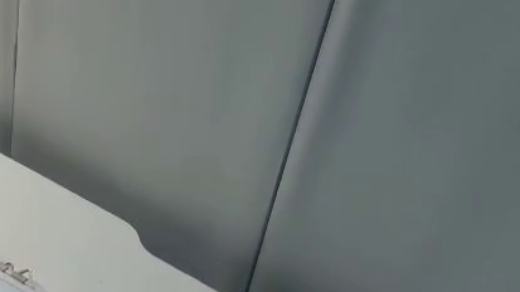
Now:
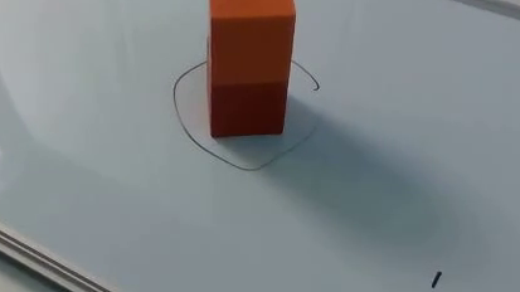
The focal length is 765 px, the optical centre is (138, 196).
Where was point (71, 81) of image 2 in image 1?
out of view
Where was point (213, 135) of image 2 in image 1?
out of view
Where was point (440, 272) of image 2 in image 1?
out of view
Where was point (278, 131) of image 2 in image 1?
out of view
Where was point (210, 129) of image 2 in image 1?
out of view
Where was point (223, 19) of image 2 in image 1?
out of view
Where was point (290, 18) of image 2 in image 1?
out of view
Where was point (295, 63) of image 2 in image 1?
out of view
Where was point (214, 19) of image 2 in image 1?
out of view
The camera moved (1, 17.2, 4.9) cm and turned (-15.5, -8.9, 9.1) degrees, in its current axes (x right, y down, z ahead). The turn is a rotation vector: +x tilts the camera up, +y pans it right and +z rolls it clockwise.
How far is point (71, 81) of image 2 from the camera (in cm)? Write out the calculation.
Same point in image 1: out of view, so can't triangulate
Depth ≈ 57.5 cm
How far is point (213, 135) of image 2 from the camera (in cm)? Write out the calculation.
Same point in image 1: out of view, so can't triangulate
Depth ≈ 52.1 cm
